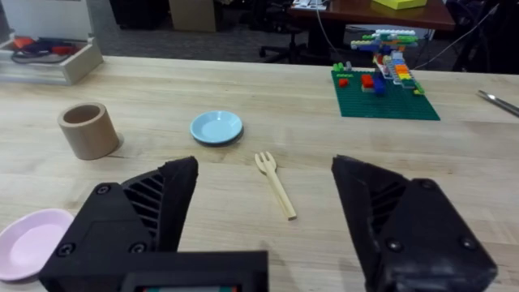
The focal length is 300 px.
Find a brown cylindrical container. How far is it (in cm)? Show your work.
Pixel: (87, 129)
Edges: (76, 105), (102, 157)
Size in the image = √((102 − 76)² + (157 − 105)²) = 58 px
True size ≈ 8.0 cm
Distance = focal length × true size / size in the image = 300 × 8.0 / 58 = 41.4 cm
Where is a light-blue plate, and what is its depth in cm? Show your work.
Pixel: (216, 126)
Edges: (190, 128), (243, 128)
Size in the image = 243 − 190 = 53 px
True size ≈ 8.1 cm
Distance = focal length × true size / size in the image = 300 × 8.1 / 53 = 45.8 cm
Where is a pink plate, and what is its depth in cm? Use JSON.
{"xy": [31, 240], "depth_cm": 30.9}
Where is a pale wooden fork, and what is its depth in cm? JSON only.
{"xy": [276, 184], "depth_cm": 37.2}
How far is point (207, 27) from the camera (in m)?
3.139
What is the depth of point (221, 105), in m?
0.515
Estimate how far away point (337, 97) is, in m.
0.535
